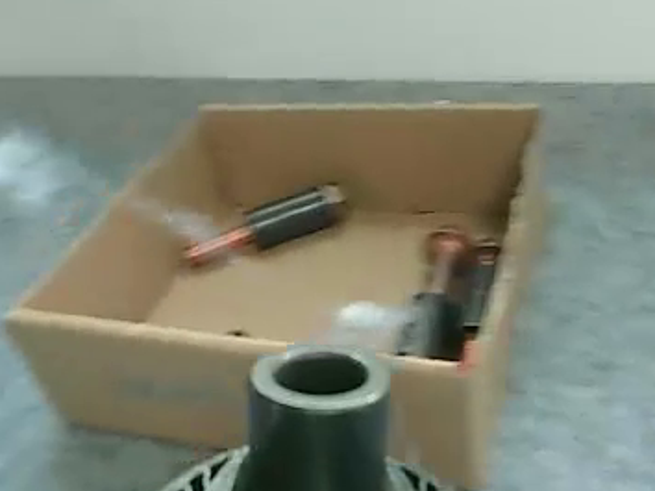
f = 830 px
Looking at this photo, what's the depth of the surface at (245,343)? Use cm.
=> ~23.6 cm
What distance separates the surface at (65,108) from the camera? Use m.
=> ~0.544 m
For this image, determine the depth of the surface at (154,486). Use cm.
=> ~26.9 cm
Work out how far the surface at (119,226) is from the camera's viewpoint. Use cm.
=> ~32.5 cm
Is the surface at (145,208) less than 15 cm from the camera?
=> no
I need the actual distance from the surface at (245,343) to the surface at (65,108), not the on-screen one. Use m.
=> ~0.358 m
